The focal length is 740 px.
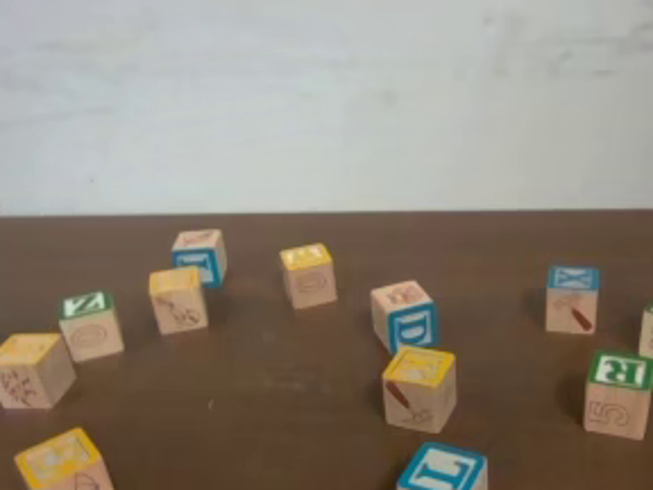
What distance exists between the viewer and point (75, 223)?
70.2cm

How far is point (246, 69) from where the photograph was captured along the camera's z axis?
24.69 inches

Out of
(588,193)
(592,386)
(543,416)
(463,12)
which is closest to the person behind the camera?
(592,386)

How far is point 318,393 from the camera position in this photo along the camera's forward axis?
0.420 m

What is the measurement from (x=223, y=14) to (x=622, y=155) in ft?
1.126

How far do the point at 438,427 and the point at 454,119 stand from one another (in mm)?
313

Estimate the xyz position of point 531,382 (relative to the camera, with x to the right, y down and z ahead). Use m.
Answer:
(0.117, 0.078, 0.402)

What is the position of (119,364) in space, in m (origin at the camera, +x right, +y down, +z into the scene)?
(-0.126, 0.074, 0.475)

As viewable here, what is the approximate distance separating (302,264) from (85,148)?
28.2cm

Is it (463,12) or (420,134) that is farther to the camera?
(420,134)

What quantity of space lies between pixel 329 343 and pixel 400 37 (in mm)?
263

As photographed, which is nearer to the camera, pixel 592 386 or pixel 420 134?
pixel 592 386

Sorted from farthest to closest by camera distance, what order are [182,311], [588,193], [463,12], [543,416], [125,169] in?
[125,169], [588,193], [463,12], [182,311], [543,416]

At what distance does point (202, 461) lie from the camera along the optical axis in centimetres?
37.8

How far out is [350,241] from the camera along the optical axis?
608 mm

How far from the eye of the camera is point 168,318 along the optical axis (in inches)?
19.76

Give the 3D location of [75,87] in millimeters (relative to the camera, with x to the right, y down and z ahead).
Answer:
(-205, -131, 663)

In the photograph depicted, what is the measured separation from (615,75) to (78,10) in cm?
43.2

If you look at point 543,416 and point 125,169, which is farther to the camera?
point 125,169

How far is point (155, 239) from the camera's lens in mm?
651

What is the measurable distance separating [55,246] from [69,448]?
13.13 inches

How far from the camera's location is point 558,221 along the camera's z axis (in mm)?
600

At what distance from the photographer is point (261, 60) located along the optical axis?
62.0 centimetres
